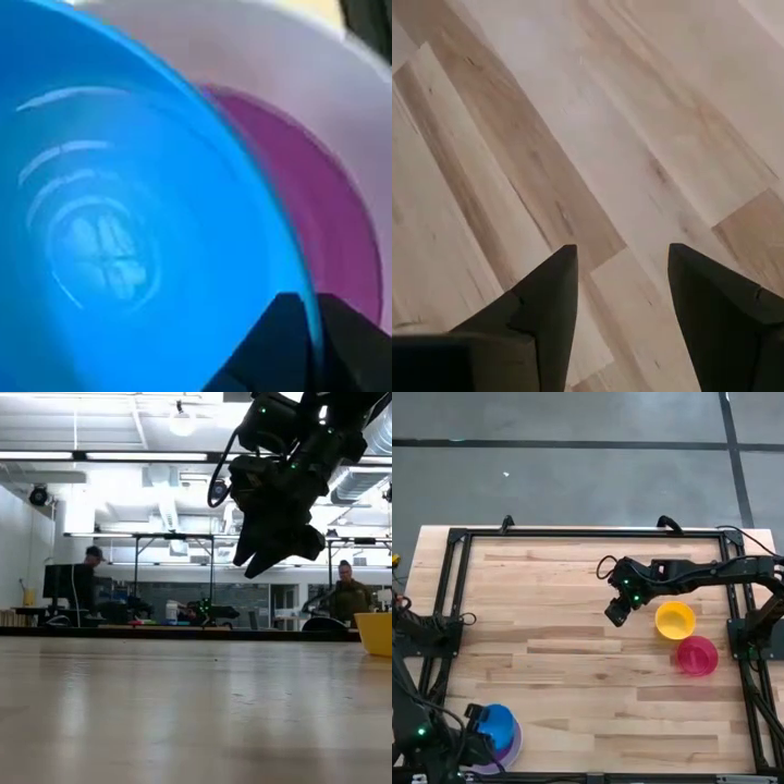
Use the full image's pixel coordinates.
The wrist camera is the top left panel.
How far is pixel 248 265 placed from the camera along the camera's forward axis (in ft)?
0.420

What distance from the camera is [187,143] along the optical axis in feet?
0.432

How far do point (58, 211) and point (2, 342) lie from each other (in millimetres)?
38

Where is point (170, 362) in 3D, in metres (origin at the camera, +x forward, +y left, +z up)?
(0.144, 0.006, -0.041)

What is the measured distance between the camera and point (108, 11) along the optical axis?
171 mm

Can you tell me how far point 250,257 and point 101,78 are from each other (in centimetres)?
5.2

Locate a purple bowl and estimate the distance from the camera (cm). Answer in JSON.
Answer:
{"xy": [324, 216], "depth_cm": 19.0}

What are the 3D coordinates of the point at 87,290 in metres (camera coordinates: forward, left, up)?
(0.149, 0.027, -0.024)

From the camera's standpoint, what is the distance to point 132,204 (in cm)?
14.2

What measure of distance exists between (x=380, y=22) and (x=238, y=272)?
0.445 ft

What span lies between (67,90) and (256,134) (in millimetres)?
71

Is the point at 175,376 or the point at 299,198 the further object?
the point at 299,198

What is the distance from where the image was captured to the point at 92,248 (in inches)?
5.81

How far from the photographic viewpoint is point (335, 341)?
80 mm

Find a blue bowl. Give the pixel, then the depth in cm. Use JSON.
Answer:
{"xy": [13, 240], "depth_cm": 15.1}

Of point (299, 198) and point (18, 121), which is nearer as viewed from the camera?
point (18, 121)

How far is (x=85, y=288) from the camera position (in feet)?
0.490

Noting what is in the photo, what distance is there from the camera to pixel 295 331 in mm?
84
